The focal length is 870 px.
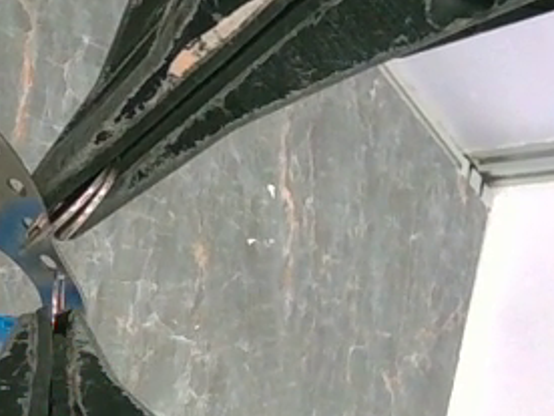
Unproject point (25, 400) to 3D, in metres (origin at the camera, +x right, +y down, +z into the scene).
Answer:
(-0.029, 0.023, 0.097)

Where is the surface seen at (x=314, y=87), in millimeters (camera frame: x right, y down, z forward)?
(5, -19, 143)

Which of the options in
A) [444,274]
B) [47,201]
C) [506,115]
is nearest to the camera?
[47,201]

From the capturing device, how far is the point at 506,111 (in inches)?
37.37

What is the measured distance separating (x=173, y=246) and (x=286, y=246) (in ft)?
0.406

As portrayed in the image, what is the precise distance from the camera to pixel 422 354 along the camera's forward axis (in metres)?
0.831

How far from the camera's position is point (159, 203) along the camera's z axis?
570mm

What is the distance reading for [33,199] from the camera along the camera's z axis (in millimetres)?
149

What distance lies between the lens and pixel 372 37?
0.136m

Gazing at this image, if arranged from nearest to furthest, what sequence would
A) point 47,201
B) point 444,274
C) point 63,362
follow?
point 63,362 < point 47,201 < point 444,274

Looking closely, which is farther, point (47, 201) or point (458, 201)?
point (458, 201)

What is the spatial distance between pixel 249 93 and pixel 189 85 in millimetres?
10

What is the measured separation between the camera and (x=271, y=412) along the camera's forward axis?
649mm

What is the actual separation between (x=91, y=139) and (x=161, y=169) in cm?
1.3

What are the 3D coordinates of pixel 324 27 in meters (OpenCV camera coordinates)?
(0.006, -0.027, 0.136)

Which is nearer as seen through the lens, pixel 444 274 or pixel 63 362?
pixel 63 362

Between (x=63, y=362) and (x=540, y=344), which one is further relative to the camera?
(x=540, y=344)

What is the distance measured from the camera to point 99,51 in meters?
0.539

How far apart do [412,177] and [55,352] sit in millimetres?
744

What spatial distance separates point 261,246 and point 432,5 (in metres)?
0.526

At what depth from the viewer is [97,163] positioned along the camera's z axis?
0.490 feet

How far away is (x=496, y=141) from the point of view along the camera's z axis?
3.262 feet

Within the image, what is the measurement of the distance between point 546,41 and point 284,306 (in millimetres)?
368
